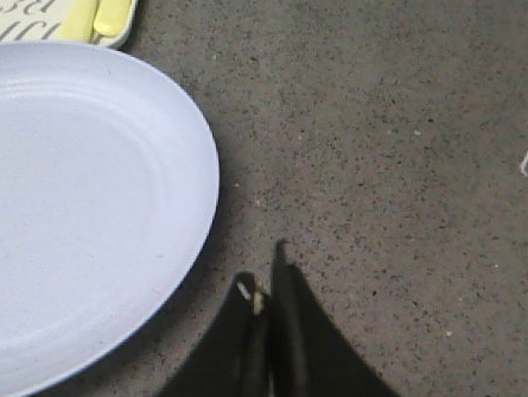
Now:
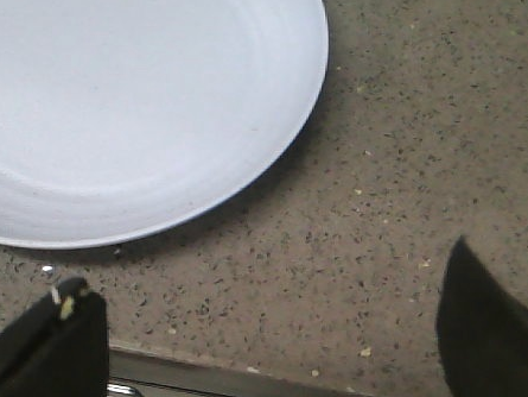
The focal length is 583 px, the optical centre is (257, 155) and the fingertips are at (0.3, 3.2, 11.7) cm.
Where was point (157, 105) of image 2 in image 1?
[63, 247]
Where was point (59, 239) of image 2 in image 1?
out of view
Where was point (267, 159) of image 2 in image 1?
[170, 287]
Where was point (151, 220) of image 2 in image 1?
[62, 366]
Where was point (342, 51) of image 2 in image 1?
[238, 169]
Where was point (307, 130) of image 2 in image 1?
[212, 249]
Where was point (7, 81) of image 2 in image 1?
out of view
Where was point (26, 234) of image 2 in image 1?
out of view
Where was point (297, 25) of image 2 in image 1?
[191, 153]
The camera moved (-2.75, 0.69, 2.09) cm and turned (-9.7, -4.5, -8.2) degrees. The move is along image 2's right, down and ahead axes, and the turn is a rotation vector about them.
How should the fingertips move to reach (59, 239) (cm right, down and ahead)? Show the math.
Match in image 1: out of view, so can't triangulate
Depth ≈ 23.5 cm
Right of the camera = (x − centre x) × depth / focal length = (59 − 257) × 23.5 / 583 = -8.0 cm
Down from the camera = (y − centre y) × depth / focal length = (239 − 155) × 23.5 / 583 = 3.4 cm
From the fingertips = (right, down, depth) − fingertips = (-8.0, 3.4, 23.5) − (0.3, 3.2, 11.7) = (-8.3, 0.2, 11.8) cm
Would closing now pinch that exact spot? no
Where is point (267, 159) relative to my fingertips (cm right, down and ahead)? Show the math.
Match in image 1: (170, 287)
Lens distortion: small
Corrected for the turn = (170, 287) rotated by (9.7, 4.5, 8.2) degrees = (207, 176)
Disparity in x = 207 − 267 = -60 px
Pixels from centre = 207 − 257 = -50 px
Depth = (focal length × move right − pixels from centre × move ahead) / disparity = (583 × (-2.75) − (-50) × 2.09) / (-60) = (-1603.25 − (-104.5)) / (-60) = -1498.75 / (-60) = 25.0 cm
Right of the camera = (x − centre x) × depth / focal length = (267 − 257) × 25.0 / 583 = 0.4 cm
Down from the camera = (y − centre y) × depth / focal length = (159 − 155) × 25.0 / 583 = 0.2 cm
From the fingertips = (right, down, depth) − fingertips = (0.4, 0.2, 25.0) − (0.3, 3.2, 11.7) = (0.1, -3.0, 13.3) cm
Would closing now pinch that exact spot? no
